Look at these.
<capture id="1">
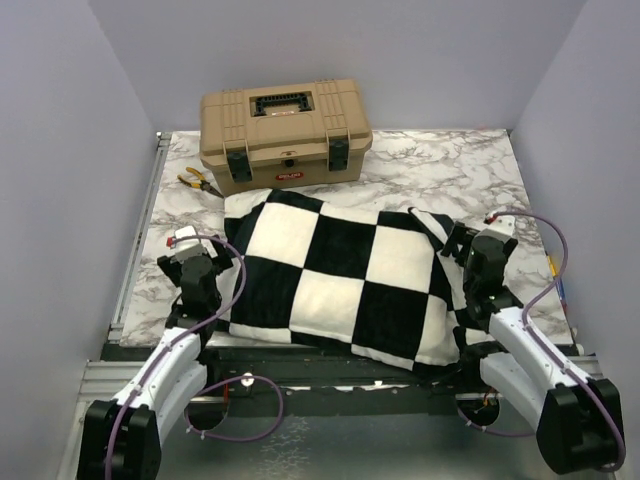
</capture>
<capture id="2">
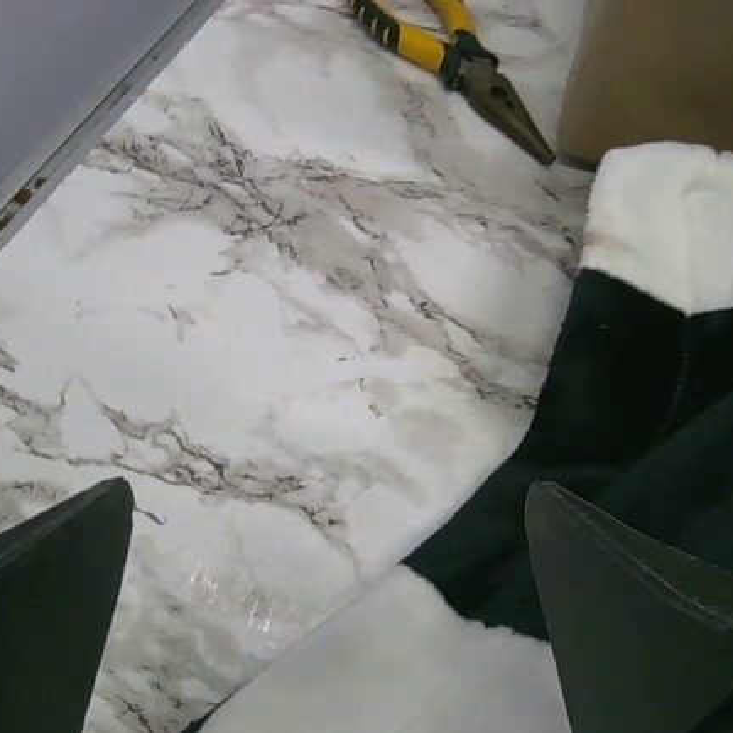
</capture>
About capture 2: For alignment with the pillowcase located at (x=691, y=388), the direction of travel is right.
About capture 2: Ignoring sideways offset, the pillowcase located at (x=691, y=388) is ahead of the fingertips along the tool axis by 7 centimeters.
